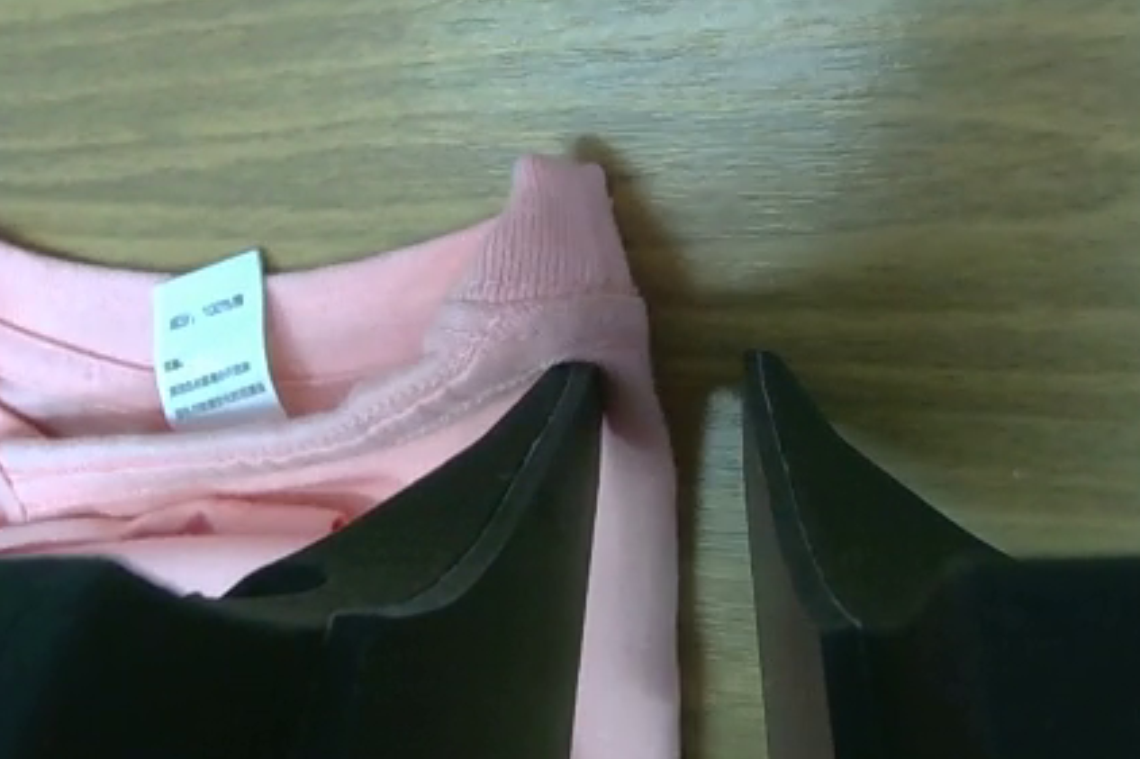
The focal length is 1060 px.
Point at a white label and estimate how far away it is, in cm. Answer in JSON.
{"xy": [209, 311], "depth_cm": 18.0}
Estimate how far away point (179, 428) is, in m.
0.182
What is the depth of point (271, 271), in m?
0.179
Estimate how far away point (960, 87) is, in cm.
13.3
